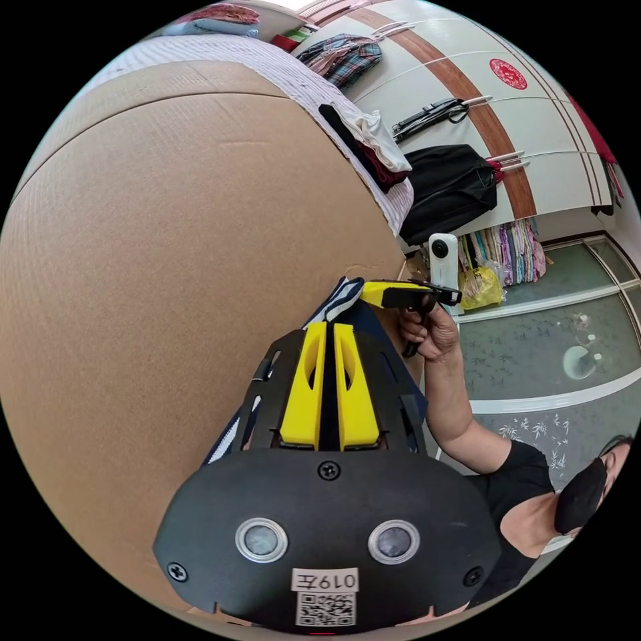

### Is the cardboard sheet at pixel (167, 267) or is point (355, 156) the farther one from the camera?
point (355, 156)

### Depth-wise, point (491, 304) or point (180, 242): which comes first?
point (180, 242)

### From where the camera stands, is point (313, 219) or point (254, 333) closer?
point (254, 333)

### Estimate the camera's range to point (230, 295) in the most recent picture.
17.4 centimeters

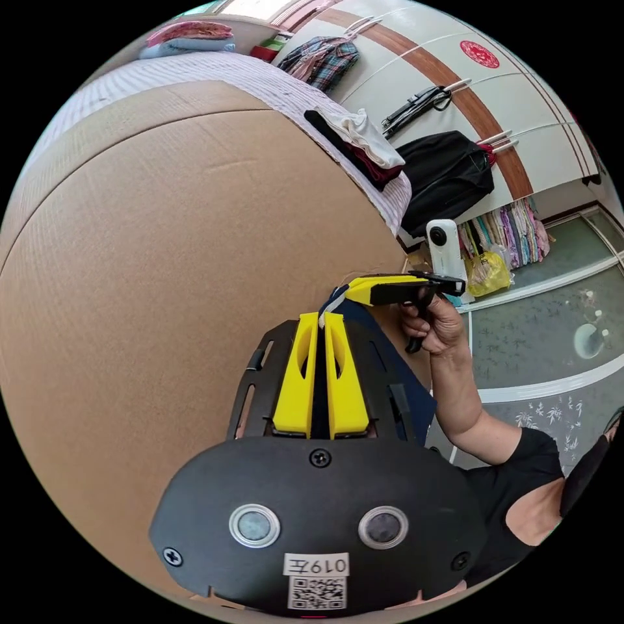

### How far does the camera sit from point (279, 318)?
22.3 centimeters

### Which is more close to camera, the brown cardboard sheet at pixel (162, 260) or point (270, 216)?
the brown cardboard sheet at pixel (162, 260)

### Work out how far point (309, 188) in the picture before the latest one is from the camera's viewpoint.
27.6 centimeters

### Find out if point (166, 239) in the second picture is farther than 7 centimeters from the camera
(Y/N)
Y

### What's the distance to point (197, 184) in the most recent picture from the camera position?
18.3 centimeters

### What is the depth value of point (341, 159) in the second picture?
43.4 centimeters

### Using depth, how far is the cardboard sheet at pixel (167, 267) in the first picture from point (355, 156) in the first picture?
62.9 centimeters

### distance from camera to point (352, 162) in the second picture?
46.8 centimeters

